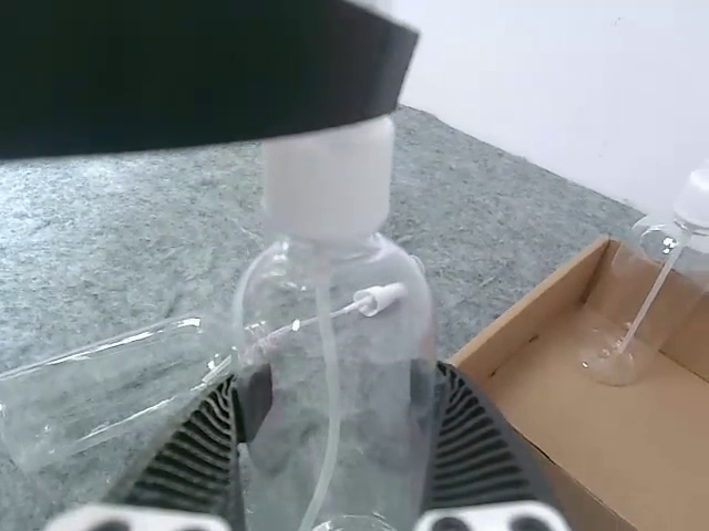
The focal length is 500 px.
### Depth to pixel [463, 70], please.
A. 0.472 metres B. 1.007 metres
A

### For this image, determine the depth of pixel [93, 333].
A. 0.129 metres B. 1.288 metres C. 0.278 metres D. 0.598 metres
C

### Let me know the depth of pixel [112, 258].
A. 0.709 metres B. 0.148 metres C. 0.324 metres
C

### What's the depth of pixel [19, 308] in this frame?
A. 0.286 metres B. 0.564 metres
A

